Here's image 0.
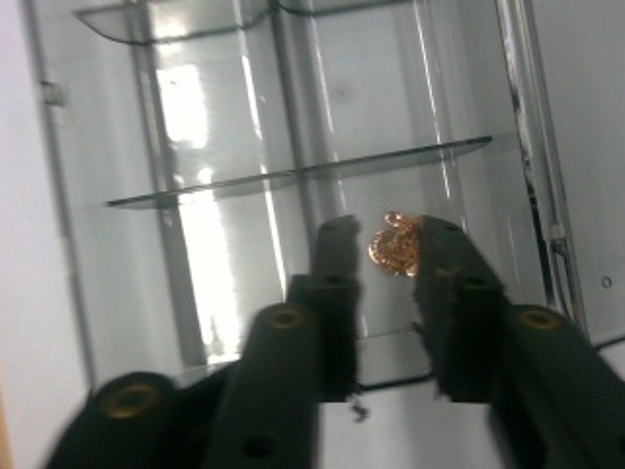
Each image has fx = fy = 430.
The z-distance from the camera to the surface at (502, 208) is 14.6 centimetres.
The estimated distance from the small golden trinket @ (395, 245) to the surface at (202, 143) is 7.8 centimetres.
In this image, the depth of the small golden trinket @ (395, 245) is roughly 14.9 centimetres.
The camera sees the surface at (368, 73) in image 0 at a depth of 14.9 centimetres.
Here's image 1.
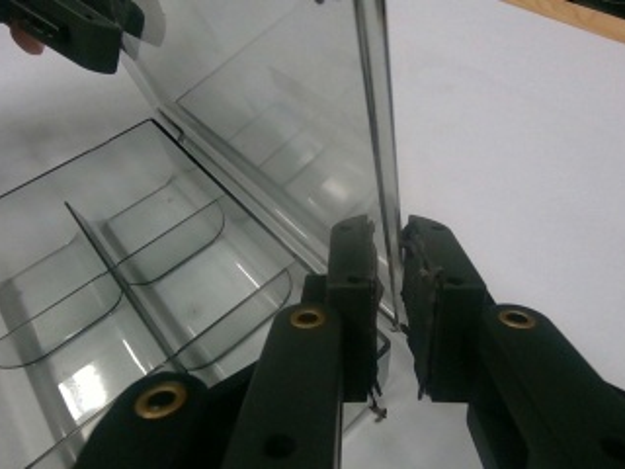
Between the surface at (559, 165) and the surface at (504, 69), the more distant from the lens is the surface at (504, 69).
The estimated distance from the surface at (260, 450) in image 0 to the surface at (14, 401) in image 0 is 15.9 centimetres.
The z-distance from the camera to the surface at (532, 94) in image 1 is 28.0 centimetres.
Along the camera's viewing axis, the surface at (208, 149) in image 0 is 15.5 centimetres out.
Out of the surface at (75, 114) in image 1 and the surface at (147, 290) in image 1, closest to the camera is the surface at (147, 290) in image 1.
